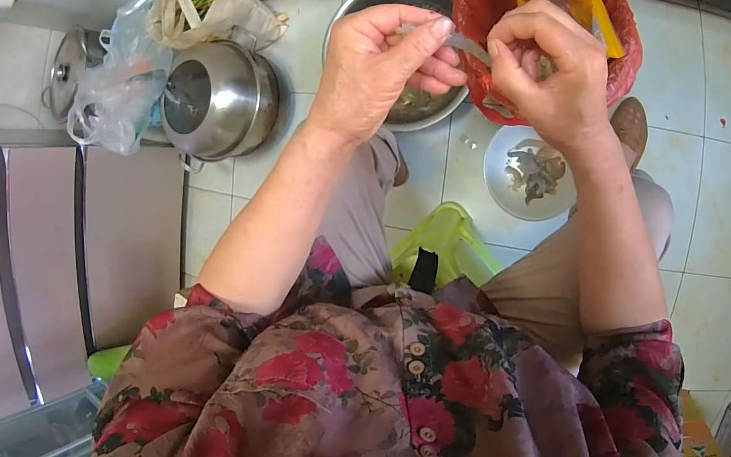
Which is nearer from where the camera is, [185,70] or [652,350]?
[652,350]

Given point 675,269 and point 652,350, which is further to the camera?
point 675,269

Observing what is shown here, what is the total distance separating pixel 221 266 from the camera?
32.0cm

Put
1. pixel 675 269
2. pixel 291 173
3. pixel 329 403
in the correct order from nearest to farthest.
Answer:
pixel 329 403 → pixel 291 173 → pixel 675 269

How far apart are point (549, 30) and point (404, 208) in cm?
67.5

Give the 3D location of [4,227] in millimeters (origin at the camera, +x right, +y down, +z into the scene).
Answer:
(-781, 27, 572)

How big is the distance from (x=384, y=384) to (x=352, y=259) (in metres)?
0.232

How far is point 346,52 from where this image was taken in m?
0.243

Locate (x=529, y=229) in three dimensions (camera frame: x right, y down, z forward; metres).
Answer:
(0.366, 0.009, 0.817)

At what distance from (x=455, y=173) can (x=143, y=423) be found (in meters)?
0.754

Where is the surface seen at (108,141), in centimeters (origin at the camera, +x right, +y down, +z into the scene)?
(-58.4, -18.4, 72.8)

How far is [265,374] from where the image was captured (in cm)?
24.8

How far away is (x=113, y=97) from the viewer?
2.157 ft

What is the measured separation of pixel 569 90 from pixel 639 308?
0.674 feet

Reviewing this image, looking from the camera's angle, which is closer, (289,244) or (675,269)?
(289,244)

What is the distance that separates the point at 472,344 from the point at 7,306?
985 millimetres

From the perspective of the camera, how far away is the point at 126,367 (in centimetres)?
26.0

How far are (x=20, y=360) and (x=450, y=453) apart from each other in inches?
40.04

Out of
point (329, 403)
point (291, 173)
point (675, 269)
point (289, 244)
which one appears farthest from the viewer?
point (675, 269)

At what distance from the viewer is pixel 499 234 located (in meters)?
0.802

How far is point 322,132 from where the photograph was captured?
266 millimetres

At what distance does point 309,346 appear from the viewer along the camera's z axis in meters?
0.285

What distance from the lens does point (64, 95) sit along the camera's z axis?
35.60 inches
